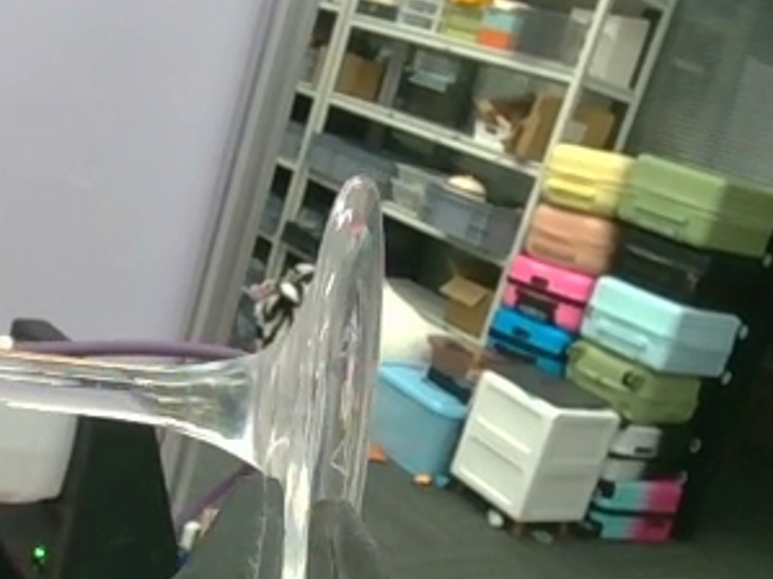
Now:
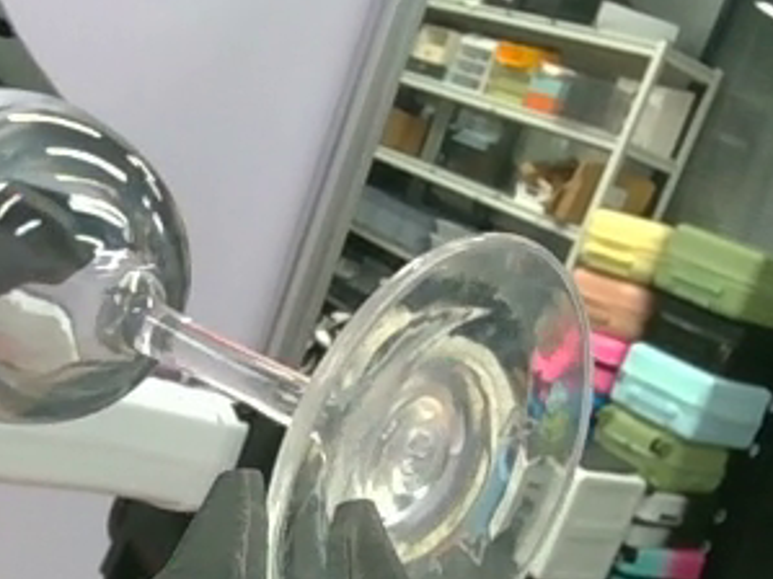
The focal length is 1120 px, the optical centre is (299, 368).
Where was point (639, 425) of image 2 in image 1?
[610, 359]
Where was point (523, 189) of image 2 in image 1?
[482, 128]
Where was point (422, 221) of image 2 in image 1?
[382, 165]
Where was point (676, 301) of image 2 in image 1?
[640, 232]
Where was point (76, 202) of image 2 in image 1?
moved
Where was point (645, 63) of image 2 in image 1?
out of view
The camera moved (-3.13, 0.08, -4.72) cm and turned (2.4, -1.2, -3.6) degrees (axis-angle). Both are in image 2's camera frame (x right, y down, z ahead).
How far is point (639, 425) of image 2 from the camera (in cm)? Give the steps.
In image 1: (610, 359)
Lens distortion: small
Without the rotation = (610, 359) rotated by (-2.4, 1.2, 3.6) degrees = (634, 426)
Parallax in x = 634 − 639 = -5 px, too small to triangulate
Depth by eye ≈ 396.3 cm
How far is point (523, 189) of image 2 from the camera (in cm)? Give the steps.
In image 1: (482, 128)
Lens distortion: small
Without the rotation = (482, 128) rotated by (-2.4, 1.2, 3.6) degrees = (518, 188)
Parallax in x = 518 − 523 = -5 px, too small to triangulate
Depth by eye ≈ 475.0 cm
